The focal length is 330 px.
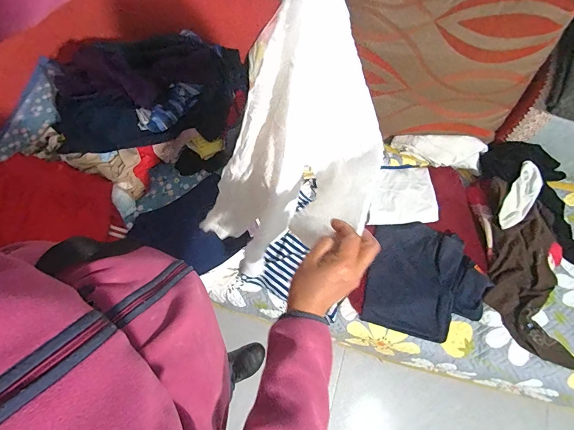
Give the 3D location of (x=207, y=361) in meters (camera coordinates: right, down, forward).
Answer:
(-0.093, 0.171, 0.386)

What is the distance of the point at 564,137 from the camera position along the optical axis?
3.176 feet

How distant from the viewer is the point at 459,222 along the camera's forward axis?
1.010 metres

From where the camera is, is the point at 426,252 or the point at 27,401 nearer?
the point at 27,401

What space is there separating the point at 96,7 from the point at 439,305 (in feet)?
4.553

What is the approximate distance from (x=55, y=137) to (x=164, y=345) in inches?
38.59

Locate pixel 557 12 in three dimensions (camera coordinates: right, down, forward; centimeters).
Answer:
(67.6, -50.5, 82.2)

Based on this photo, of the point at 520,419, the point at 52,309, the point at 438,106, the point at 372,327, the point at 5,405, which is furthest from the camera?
the point at 520,419

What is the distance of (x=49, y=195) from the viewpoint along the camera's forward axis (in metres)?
0.936

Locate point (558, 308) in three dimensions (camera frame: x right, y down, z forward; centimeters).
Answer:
(77.9, 27.0, 94.5)

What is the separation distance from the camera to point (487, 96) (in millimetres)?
974

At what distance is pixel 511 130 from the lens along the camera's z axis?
1.023 metres

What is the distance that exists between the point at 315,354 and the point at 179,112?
32.13 inches

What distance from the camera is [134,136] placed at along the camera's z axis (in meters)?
0.980

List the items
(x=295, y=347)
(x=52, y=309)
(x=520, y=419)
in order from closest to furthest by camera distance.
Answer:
(x=52, y=309) → (x=295, y=347) → (x=520, y=419)

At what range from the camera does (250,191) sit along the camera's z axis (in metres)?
0.655

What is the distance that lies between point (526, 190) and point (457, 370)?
0.554 metres

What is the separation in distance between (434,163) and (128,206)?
98.4cm

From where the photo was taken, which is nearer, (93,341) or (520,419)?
(93,341)

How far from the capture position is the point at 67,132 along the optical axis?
40.51 inches

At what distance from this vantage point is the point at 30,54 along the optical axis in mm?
1066

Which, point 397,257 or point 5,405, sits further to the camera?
point 397,257

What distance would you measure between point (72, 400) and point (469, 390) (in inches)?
60.74
